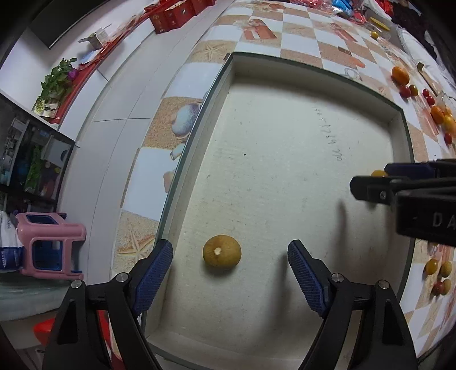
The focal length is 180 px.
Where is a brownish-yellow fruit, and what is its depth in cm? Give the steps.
Location: (222, 250)
Opposite edges: (202, 250), (241, 252)
Size in the image = sqrt((241 - 202)^2 + (252 - 250)^2) = 39 px
Actual size ≈ 2.7 cm
Distance = focal length * actual size / size in the image = 180 * 2.7 / 39 = 12.5 cm
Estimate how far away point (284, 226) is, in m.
0.132
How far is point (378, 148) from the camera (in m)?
0.135
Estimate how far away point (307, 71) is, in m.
0.135
